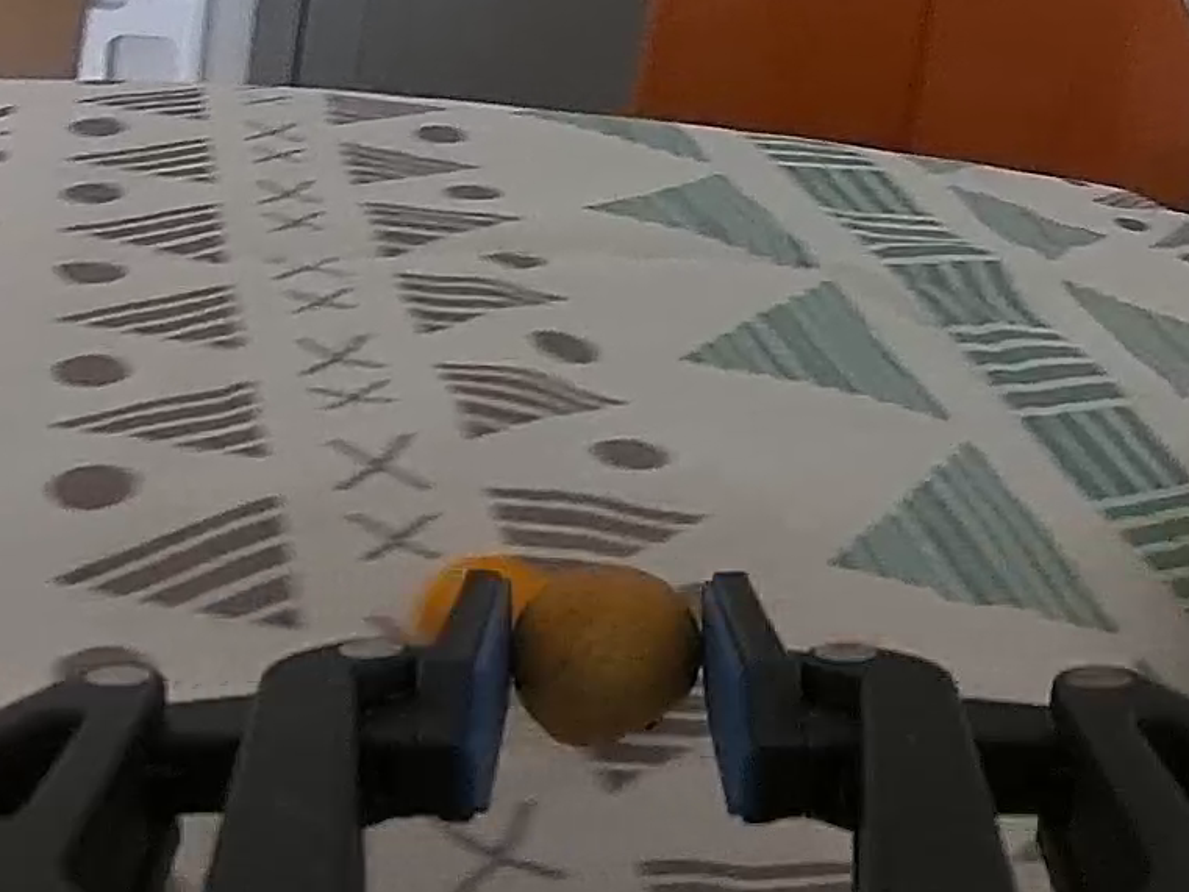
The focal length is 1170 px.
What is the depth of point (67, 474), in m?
0.228
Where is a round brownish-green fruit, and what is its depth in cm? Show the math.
Location: (603, 645)
Opposite edges: (606, 566), (606, 741)
Size in the image = 741 - 566 = 175 px
Actual size ≈ 2.1 cm
Depth = focal length · actual size / size in the image = 1170 · 2.1 / 175 = 14.0 cm
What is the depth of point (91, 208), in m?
0.323
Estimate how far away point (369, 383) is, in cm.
28.0
